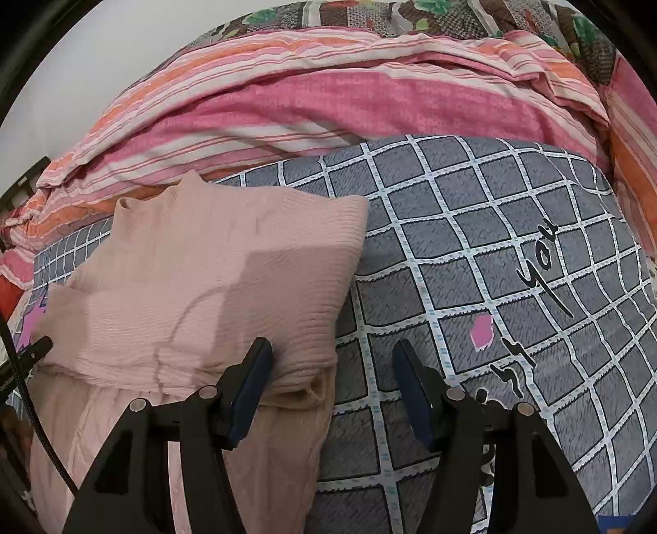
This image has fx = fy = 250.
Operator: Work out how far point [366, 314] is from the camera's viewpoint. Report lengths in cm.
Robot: In this image, the depth of point [366, 314] is roughly 14.1cm.
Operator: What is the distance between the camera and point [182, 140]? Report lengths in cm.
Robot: Point [182, 140] appears at a camera distance of 22.1cm.
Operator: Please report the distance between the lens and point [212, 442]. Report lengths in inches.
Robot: The distance from the camera to point [212, 442] is 2.1in.
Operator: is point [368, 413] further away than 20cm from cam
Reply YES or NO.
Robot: NO
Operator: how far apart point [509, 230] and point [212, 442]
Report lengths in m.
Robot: The distance of point [509, 230] from point [212, 442] is about 0.209m.
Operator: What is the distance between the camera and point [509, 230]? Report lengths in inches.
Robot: Point [509, 230] has a depth from the camera of 6.0in.
